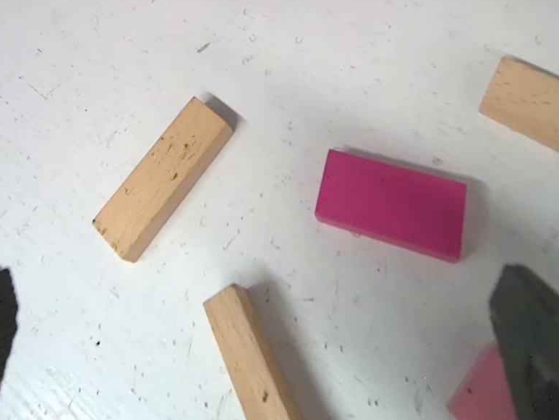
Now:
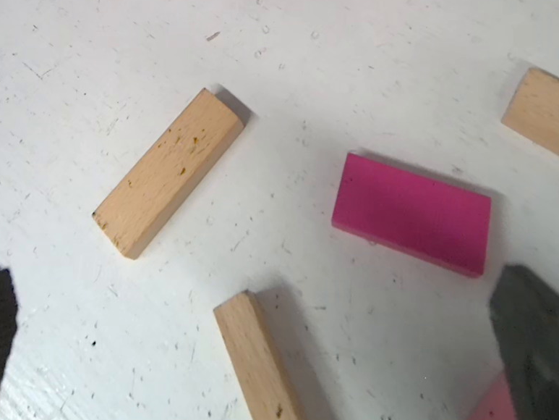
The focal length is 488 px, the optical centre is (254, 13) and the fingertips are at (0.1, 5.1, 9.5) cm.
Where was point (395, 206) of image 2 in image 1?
[375, 198]
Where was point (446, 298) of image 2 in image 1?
[428, 284]
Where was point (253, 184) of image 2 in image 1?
[243, 185]
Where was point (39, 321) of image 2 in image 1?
[48, 324]
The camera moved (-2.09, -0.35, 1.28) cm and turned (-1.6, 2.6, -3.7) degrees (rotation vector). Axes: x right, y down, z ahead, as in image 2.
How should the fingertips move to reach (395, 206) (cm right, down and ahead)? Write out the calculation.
In image 1: (375, 198)
Lens distortion: small
Without the rotation = (375, 198) rotated by (1.6, -2.6, 3.7) degrees = (339, 187)
Shift in x = 339 − 395 = -56 px
Pixels from centre = 339 − 254 = 85 px
Depth = (focal length × move right − pixels from centre × move ahead) ÷ shift = (488 × (-2.09) − 85 × 1.28) ÷ (-56) = (-1019.92 − 108.8) ÷ (-56) = -1128.72 ÷ (-56) = 20.2 cm
Right of the camera ≈ 5.8 cm
Down from the camera ≈ 7.4 cm
Offset = (right, down, depth) − fingertips = (5.8, 7.4, 20.2) − (0.1, 5.1, 9.5) = (5.7, 2.3, 10.7) cm
Between the fingers? no
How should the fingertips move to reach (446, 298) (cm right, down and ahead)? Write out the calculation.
In image 1: (428, 284)
Lens distortion: small
Without the rotation = (428, 284) rotated by (1.6, -2.6, 3.7) degrees = (384, 272)
Shift in x = 384 − 446 = -62 px
Pixels from centre = 384 − 254 = 130 px
Depth = (focal length × move right − pixels from centre × move ahead) ÷ shift = (488 × (-2.09) − 130 × 1.28) ÷ (-62) = (-1019.92 − 166.4) ÷ (-62) = -1186.32 ÷ (-62) = 19.1 cm
Right of the camera ≈ 7.6 cm
Down from the camera ≈ 10.4 cm
Offset = (right, down, depth) − fingertips = (7.6, 10.4, 19.1) − (0.1, 5.1, 9.5) = (7.5, 5.3, 9.6) cm
Between the fingers? no
